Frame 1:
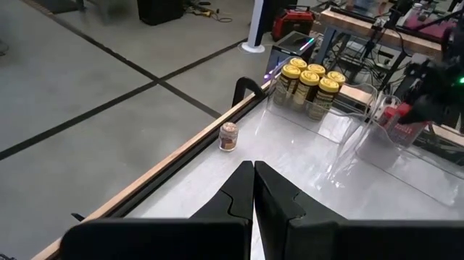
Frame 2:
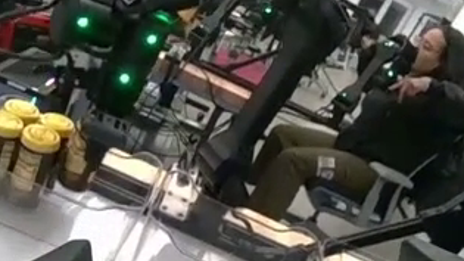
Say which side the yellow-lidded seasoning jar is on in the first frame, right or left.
Right.
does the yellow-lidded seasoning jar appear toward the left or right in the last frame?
Left.
